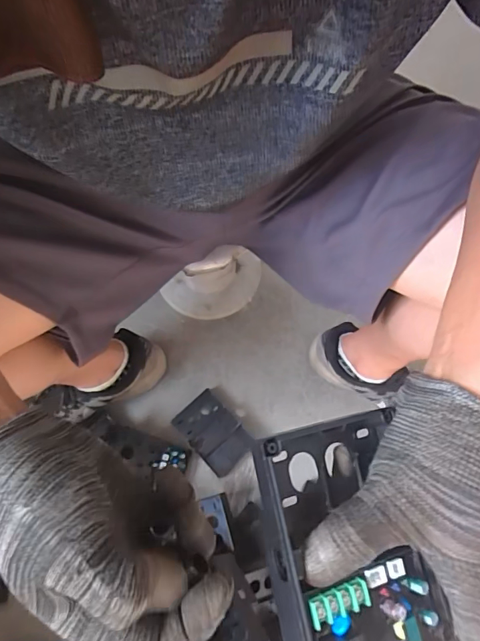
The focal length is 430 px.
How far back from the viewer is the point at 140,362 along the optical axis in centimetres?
69.3

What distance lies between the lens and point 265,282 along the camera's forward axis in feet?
2.745

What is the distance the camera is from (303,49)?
10.73 inches

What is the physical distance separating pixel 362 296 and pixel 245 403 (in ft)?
1.200

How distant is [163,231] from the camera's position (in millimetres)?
465

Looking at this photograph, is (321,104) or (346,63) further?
(321,104)

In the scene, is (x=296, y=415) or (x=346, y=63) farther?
(x=296, y=415)

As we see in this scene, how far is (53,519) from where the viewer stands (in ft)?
0.611

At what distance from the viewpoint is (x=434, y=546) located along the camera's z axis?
0.701 feet

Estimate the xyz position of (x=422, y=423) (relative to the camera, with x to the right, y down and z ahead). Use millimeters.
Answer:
(93, 53, 221)

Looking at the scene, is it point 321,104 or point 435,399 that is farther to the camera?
point 321,104

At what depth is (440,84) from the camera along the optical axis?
445 mm

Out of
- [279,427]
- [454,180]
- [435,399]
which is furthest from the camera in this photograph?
[279,427]

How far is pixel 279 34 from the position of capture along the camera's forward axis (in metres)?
0.263

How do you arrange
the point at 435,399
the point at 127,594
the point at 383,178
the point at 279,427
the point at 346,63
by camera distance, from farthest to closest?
the point at 279,427 > the point at 383,178 > the point at 346,63 > the point at 435,399 > the point at 127,594

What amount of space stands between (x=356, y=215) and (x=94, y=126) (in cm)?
23.8

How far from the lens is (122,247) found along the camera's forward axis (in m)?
0.458

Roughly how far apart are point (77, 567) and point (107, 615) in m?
0.024

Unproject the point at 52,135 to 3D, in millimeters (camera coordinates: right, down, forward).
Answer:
(-123, -121, 285)

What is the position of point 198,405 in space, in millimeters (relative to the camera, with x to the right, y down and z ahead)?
(-71, 144, 739)

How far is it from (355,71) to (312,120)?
43mm

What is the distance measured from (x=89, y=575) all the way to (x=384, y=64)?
32.2 centimetres

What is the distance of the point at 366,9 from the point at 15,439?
0.290 meters
